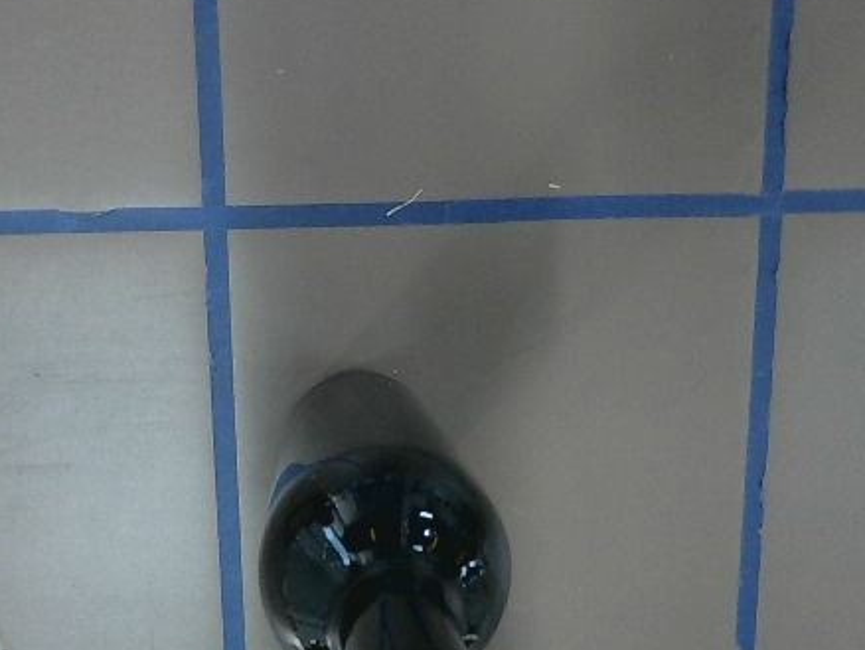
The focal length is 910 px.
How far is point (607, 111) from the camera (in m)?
0.388
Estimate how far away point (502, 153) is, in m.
0.388
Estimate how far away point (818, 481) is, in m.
0.422
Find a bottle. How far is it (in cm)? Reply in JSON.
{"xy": [384, 564], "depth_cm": 23.1}
